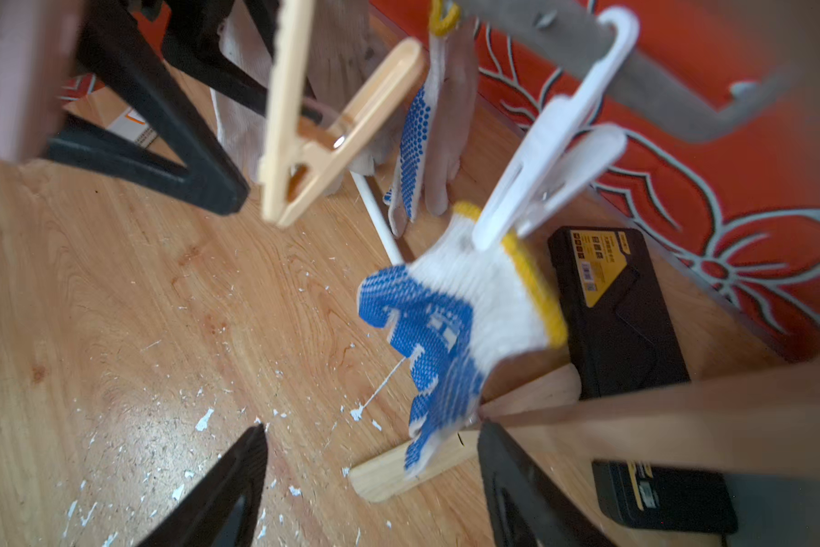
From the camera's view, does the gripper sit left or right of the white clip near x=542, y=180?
Left.
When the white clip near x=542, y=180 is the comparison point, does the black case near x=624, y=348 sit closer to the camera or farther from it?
Farther.
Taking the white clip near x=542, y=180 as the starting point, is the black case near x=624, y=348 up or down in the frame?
Down.
